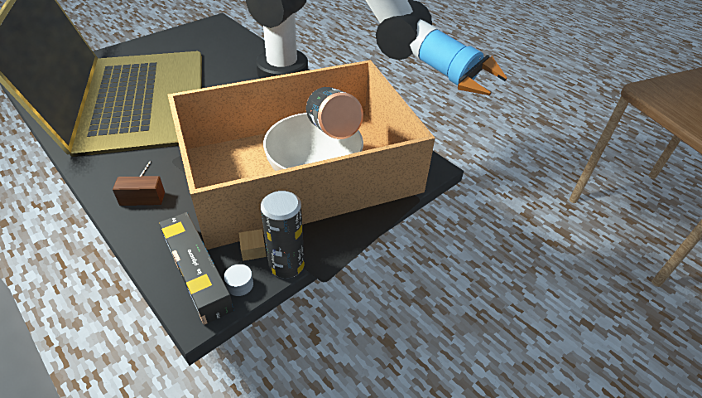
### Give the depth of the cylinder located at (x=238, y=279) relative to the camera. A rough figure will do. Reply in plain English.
The camera is separated from the cylinder located at (x=238, y=279) by 67 cm.

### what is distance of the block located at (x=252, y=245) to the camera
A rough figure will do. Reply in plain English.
The camera depth at the block located at (x=252, y=245) is 71 cm.

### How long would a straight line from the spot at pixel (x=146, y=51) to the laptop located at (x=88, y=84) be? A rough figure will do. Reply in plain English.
The laptop located at (x=88, y=84) lies at a distance from the spot at pixel (x=146, y=51) of about 19 cm.

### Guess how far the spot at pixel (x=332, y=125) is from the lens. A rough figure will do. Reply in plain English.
The z-distance from the camera to the spot at pixel (x=332, y=125) is 75 cm.

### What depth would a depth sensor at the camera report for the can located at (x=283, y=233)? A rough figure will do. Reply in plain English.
The z-distance from the camera to the can located at (x=283, y=233) is 63 cm.

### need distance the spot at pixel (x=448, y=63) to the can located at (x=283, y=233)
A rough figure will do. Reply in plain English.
distance from the spot at pixel (x=448, y=63) to the can located at (x=283, y=233) is roughly 51 cm

